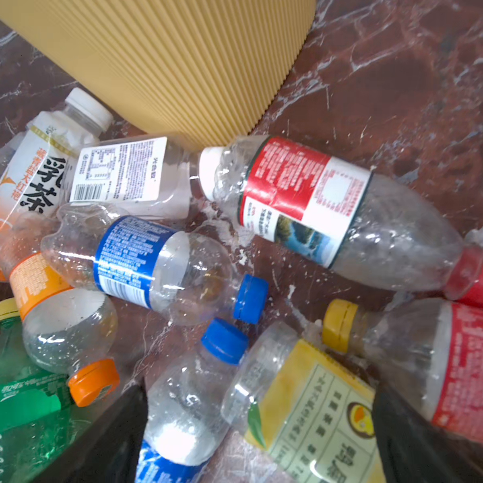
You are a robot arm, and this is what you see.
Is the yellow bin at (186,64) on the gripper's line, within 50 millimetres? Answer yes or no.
no

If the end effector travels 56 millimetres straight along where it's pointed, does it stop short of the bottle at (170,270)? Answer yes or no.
yes

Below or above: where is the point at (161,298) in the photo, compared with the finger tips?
Above.

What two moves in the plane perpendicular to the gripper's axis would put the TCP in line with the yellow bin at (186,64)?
Left: 40 millimetres; up: 104 millimetres.

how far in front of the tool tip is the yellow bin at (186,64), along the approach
Roughly 136 millimetres.

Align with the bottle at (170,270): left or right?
left

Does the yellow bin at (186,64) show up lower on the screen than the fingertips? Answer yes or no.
No.

